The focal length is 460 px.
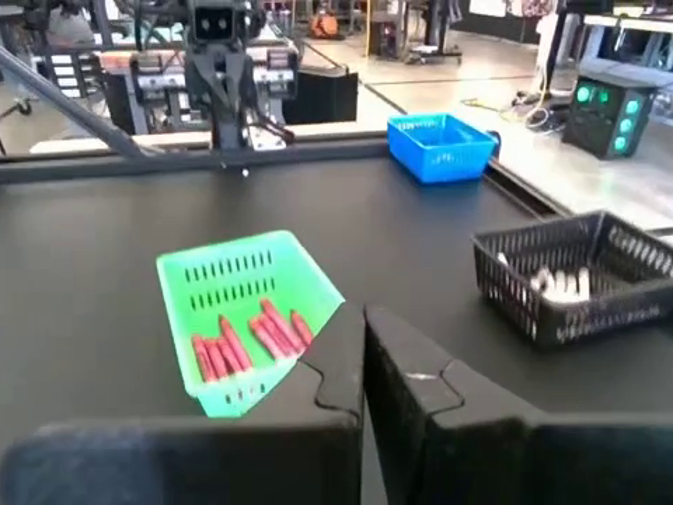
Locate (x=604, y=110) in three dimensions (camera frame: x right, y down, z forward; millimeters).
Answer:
(1753, -930, 3034)

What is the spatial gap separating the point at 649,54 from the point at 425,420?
4.077 m

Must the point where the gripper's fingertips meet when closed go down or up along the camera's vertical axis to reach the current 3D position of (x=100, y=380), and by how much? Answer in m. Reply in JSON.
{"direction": "down", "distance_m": 0.074}

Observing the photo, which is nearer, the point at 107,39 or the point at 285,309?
the point at 285,309

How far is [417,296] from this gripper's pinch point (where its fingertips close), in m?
0.314

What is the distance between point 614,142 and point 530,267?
3164 mm

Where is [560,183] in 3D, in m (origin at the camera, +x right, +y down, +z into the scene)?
(1.304, -0.405, 2.709)

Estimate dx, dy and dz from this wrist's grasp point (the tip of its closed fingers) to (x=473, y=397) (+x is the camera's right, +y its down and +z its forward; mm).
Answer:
(12, 1, -46)

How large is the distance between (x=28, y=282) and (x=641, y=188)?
3.028m

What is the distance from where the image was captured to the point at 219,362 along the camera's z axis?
0.323 m

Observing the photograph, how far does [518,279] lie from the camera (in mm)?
357

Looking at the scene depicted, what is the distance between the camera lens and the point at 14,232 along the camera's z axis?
0.510 m

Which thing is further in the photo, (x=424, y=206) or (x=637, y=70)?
(x=637, y=70)

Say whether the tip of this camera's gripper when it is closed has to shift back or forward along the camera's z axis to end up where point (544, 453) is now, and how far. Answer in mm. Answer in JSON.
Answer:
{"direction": "back", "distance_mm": 74}

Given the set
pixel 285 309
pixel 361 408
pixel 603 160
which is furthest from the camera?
pixel 603 160

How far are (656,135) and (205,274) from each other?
4119mm

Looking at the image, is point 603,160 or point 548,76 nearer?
point 603,160

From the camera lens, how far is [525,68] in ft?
16.209

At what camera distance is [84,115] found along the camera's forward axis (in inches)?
24.42

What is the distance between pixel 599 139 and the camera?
3.101m

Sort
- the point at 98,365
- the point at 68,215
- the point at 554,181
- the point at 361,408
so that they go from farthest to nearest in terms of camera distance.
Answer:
the point at 554,181 → the point at 68,215 → the point at 98,365 → the point at 361,408

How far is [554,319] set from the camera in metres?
0.335

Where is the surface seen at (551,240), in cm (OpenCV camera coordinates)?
(19.8, -1.1, 42.7)

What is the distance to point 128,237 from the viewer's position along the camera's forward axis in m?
0.502

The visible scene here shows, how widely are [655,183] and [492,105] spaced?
1.449 metres

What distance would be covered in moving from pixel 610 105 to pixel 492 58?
257.2cm

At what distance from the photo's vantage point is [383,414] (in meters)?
0.083
